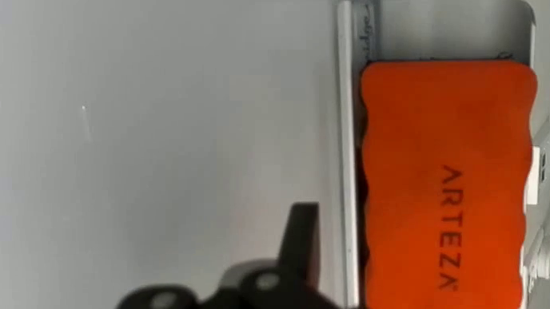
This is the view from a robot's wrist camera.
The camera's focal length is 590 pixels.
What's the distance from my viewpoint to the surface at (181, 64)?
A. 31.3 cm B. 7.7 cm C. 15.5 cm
C. 15.5 cm
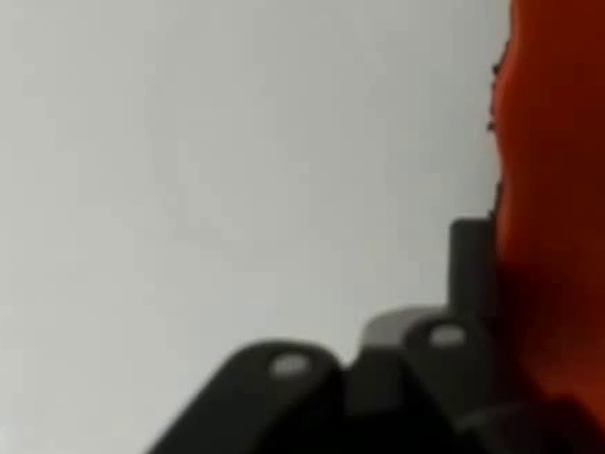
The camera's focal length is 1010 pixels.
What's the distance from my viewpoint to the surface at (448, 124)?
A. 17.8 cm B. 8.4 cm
A. 17.8 cm
